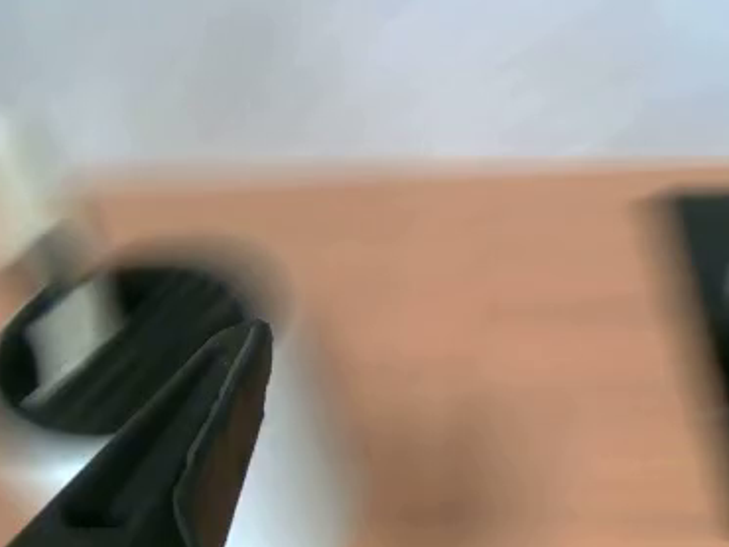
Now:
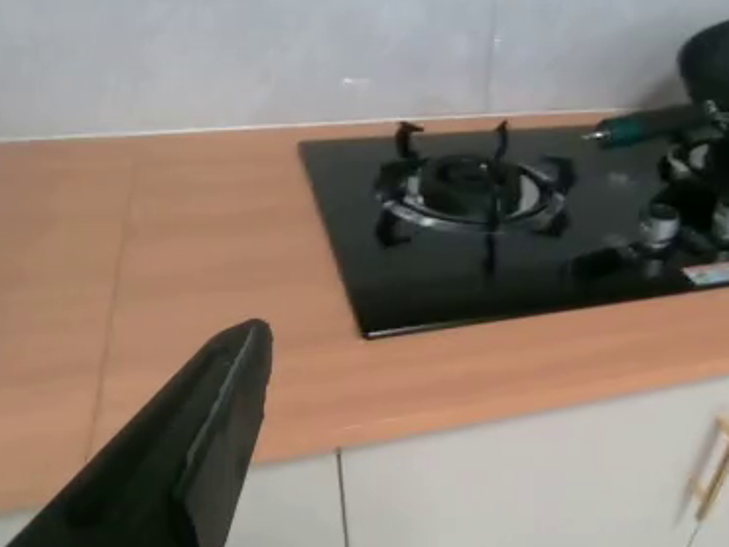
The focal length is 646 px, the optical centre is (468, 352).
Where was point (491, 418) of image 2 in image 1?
out of view
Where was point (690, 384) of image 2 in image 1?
out of view
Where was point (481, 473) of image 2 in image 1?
out of view
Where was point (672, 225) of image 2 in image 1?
out of view
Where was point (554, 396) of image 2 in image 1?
out of view
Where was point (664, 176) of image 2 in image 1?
out of view
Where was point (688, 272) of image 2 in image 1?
out of view
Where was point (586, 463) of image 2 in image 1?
out of view
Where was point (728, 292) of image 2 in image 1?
out of view
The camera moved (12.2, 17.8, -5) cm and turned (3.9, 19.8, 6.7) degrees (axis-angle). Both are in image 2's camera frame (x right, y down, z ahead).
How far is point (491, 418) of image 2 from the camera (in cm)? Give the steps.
Same point in image 1: out of view, so can't triangulate
Estimated depth ≈ 47.0 cm
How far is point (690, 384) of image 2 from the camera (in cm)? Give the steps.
Same point in image 1: out of view, so can't triangulate
Estimated depth ≈ 53.8 cm
